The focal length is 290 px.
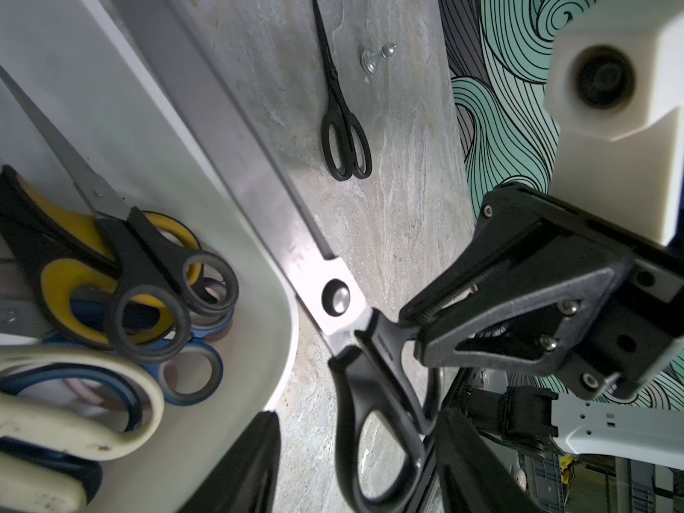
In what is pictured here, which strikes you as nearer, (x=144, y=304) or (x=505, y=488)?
(x=505, y=488)

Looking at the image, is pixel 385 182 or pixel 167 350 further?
pixel 385 182

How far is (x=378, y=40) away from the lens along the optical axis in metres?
0.377

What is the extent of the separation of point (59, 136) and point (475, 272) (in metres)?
0.206

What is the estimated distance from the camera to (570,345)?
0.443 feet

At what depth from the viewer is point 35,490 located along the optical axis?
0.120 m

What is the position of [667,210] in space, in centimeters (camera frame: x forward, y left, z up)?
(10.8, -13.2, 1.7)

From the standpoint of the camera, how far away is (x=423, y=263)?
0.428 metres

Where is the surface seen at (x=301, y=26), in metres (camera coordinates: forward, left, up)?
(0.283, 0.038, 0.209)

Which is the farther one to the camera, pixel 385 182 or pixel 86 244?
pixel 385 182

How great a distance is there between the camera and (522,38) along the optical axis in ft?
1.765

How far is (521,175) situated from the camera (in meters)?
0.616

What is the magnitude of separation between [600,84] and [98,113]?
21.5 cm

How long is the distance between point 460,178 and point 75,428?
60.8 cm

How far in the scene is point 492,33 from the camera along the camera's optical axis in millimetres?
560

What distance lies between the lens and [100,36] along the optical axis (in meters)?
0.112

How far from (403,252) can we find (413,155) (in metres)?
0.145

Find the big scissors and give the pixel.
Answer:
(334, 298)
